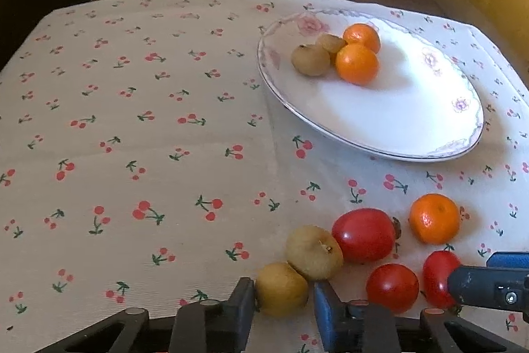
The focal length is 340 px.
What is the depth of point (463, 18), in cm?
88.1
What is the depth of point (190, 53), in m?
0.270
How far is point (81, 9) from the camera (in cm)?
29.2
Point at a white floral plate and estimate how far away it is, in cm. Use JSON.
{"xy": [421, 110], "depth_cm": 26.7}
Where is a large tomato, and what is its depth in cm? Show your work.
Location: (365, 234)
Edge pixels: (363, 208), (368, 261)
Span in pixels = sqrt((368 - 363)^2 + (261 - 208)^2) = 53 px
True span ≈ 2.9 cm
Depth = focal length * true span / span in pixels = 340 * 2.9 / 53 = 18.6 cm
